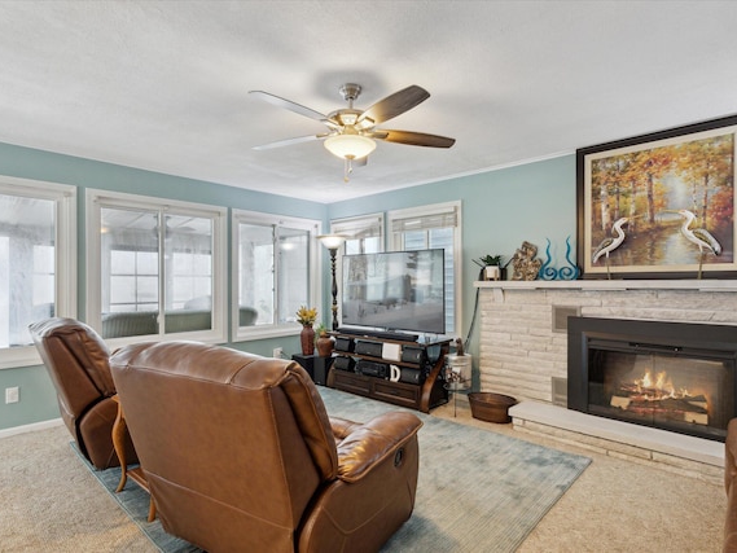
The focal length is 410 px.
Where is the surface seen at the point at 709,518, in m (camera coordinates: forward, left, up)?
(2.10, -1.79, -1.27)

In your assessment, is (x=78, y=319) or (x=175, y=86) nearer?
(x=175, y=86)

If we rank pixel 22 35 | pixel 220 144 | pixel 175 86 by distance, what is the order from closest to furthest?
pixel 22 35
pixel 175 86
pixel 220 144

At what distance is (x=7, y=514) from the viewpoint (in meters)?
2.23

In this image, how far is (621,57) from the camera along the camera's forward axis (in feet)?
6.88

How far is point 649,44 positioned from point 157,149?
11.9 ft

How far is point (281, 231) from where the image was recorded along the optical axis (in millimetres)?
5479

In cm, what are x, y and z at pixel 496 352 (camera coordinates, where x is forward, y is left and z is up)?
(396, -126, -75)

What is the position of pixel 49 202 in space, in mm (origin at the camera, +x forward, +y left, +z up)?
(3711, 2856, 662)

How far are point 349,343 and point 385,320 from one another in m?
0.51

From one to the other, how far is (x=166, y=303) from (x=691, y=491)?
4662 mm

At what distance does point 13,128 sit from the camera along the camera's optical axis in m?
3.14

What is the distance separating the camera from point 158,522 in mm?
2108

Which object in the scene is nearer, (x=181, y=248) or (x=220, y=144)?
(x=220, y=144)

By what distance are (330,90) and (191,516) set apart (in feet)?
7.50

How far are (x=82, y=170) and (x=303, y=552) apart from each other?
3955 mm

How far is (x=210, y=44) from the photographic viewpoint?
2013 millimetres

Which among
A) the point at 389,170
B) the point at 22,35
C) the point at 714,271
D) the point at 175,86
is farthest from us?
the point at 389,170

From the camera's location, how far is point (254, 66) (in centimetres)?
221

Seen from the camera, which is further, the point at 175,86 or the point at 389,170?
the point at 389,170

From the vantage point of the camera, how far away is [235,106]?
2724mm

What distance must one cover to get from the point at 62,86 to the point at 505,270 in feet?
12.2

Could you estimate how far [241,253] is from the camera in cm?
506
